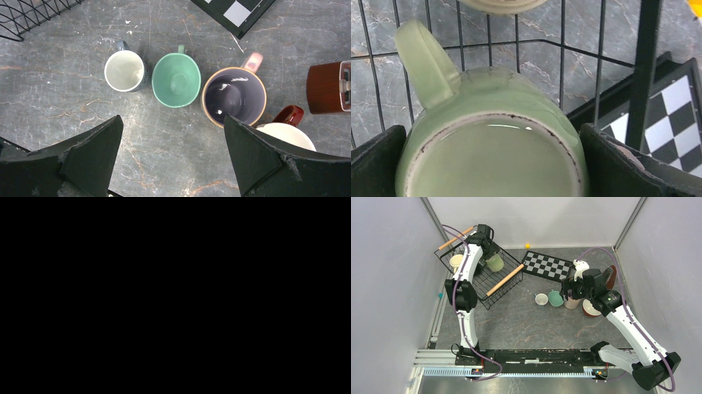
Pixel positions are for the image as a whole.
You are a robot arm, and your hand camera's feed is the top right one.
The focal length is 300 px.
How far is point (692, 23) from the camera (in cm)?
36.3
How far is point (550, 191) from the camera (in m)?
0.113
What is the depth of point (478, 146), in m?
0.108
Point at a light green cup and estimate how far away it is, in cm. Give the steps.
Position in the image: (493, 183)
Endpoints: (407, 140), (579, 140)
Apparent size = 579 − 407 = 172 px
Real size ≈ 6.6 cm
Depth = focal length × real size / apparent size = 300 × 6.6 / 172 = 11.5 cm
